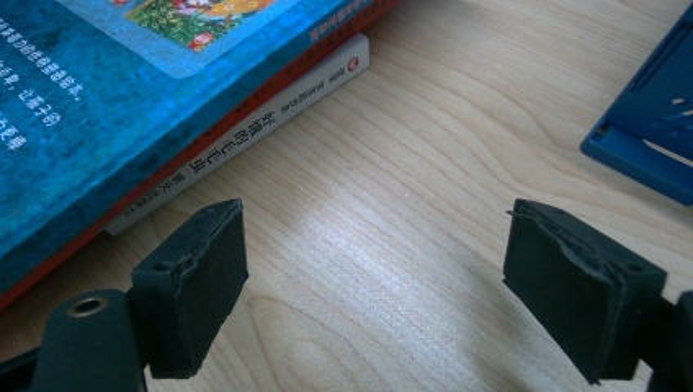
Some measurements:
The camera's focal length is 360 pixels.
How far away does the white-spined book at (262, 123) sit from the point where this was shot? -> That's 143 millimeters.
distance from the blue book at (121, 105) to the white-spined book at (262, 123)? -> approx 54 millimeters
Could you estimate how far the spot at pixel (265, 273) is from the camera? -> Looks like 119 millimeters.
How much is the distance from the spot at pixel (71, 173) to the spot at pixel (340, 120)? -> It's about 96 millimeters.
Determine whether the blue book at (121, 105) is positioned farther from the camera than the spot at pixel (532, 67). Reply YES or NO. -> NO.
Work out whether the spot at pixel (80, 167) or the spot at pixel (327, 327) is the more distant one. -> The spot at pixel (327, 327), it's more distant.
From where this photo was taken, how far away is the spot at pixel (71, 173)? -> Estimated at 87 millimeters.
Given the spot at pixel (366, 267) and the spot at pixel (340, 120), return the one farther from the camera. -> It would be the spot at pixel (340, 120).
